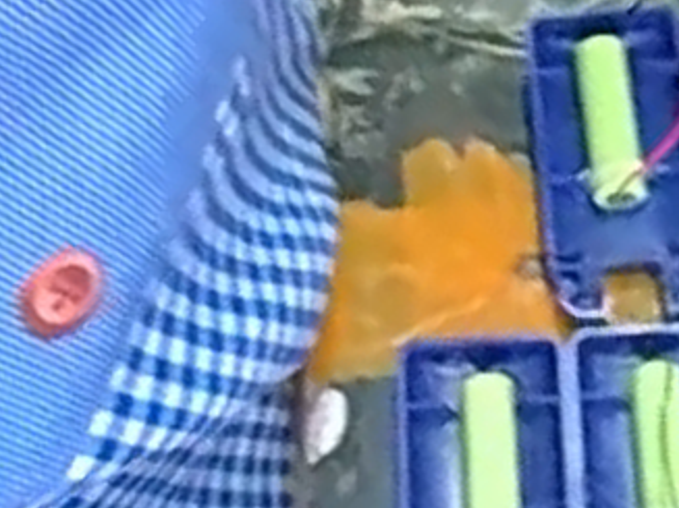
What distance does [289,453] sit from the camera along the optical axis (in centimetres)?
44.1

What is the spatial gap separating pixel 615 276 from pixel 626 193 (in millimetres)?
24

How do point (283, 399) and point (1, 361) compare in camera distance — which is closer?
point (1, 361)

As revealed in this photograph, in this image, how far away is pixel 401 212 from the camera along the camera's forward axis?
1.505ft

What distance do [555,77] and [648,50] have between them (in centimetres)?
2.8

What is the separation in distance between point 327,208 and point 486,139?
55 mm

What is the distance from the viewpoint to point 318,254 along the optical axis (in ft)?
1.448

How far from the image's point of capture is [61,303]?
28.4 centimetres

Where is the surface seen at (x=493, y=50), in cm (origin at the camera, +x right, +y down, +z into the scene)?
(4.6, -6.0, 47.6)

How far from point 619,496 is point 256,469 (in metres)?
0.096

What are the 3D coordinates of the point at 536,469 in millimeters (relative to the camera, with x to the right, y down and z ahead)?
(51, 56, 414)

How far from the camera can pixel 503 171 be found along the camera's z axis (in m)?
0.465

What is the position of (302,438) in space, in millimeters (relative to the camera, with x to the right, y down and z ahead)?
(-10, 51, 441)

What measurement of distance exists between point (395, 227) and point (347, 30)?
6.8 centimetres

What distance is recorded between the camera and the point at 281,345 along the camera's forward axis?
42.4 cm

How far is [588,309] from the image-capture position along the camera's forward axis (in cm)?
42.7

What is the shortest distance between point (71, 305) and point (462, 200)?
0.197 m

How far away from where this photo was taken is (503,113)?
18.44 inches

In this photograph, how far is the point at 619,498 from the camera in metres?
0.408
